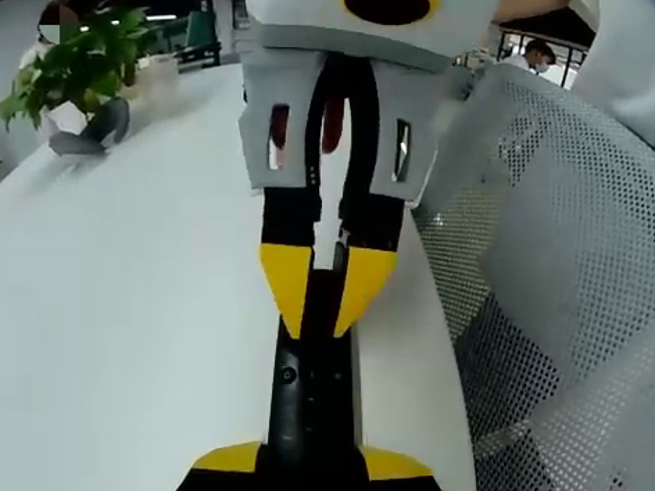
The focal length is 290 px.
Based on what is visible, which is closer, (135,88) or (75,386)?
(75,386)

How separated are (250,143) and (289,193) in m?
0.026

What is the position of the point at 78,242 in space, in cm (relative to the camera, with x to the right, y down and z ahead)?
(-25.2, -1.8, 22.1)

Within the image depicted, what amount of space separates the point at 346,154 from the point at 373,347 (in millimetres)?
241

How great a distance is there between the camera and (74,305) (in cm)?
16.5

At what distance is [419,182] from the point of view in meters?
0.122

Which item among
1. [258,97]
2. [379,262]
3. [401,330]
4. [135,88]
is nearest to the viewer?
[258,97]

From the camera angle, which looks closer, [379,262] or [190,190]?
[379,262]

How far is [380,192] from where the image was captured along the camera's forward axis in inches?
4.71

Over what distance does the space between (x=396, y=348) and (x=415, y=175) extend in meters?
0.095

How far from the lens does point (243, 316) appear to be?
167mm

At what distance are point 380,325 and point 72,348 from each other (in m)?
0.214

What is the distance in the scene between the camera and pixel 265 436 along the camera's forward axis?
0.115 m

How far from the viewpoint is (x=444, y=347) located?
0.513ft

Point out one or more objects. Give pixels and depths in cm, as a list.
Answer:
- slim black plastic remote (308,427): 10.4 cm

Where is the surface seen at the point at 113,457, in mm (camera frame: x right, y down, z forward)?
(-116, 107, 94)

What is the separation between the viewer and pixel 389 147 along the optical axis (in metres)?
0.116

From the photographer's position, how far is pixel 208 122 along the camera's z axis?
442 mm
